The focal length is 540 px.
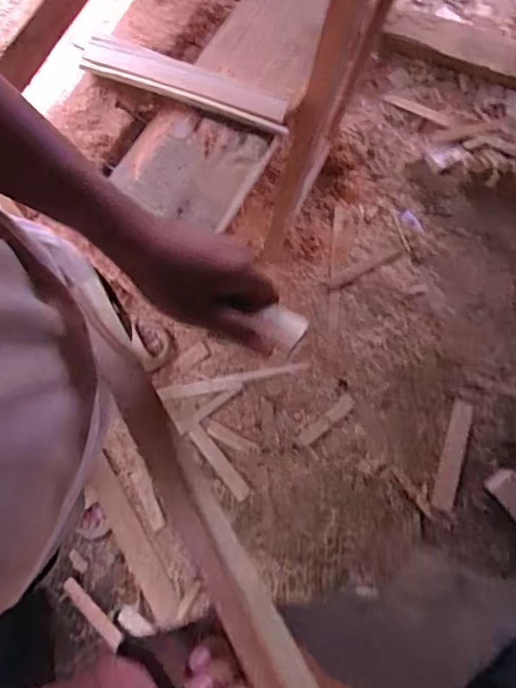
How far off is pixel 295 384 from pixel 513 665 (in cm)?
53.9

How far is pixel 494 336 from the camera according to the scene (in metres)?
1.389

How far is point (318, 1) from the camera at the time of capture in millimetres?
696

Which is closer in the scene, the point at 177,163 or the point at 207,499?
the point at 207,499

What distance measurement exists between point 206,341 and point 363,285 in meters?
0.400

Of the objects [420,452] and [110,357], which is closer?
[110,357]

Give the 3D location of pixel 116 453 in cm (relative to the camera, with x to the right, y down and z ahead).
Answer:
(-33.9, 22.7, 135.4)

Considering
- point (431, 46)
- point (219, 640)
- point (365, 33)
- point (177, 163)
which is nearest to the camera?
point (219, 640)

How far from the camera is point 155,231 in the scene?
16.78 inches

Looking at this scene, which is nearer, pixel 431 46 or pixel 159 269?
pixel 159 269

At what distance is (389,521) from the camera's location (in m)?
1.318

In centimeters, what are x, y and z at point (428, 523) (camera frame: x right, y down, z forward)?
(32.4, 32.0, 133.0)

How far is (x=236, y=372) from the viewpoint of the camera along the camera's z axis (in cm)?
133.2

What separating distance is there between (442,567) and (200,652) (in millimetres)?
976

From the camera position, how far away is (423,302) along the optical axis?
54.58 inches

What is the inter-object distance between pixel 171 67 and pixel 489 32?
42.15 inches

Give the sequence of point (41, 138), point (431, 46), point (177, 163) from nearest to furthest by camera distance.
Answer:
1. point (41, 138)
2. point (177, 163)
3. point (431, 46)

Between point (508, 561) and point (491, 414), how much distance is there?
0.268 metres

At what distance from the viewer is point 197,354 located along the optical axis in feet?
4.344

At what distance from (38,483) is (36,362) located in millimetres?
74

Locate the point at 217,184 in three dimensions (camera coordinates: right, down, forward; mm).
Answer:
(-50, -197, 636)

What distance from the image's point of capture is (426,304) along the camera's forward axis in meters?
1.386

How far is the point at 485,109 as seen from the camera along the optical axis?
4.620ft
